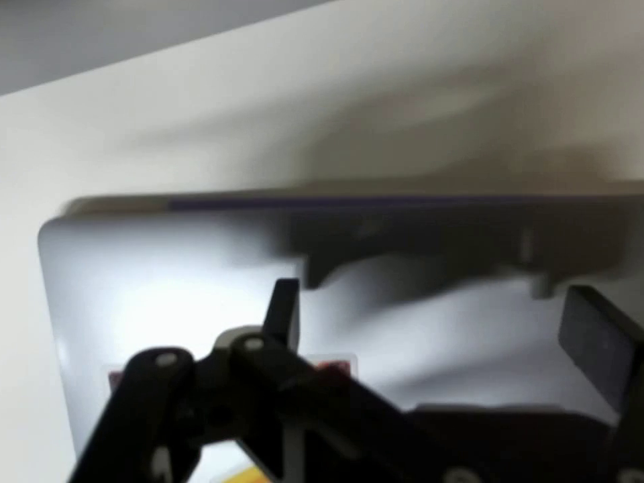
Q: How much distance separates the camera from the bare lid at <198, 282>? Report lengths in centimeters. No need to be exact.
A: 19
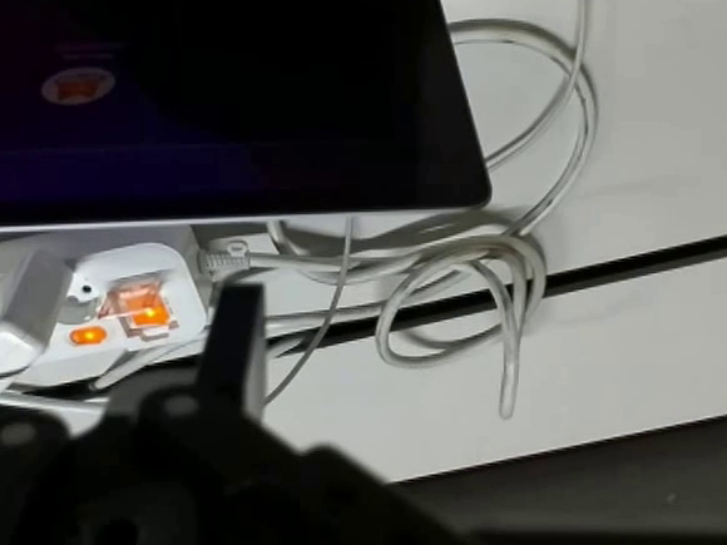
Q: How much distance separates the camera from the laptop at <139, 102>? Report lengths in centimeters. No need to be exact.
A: 35
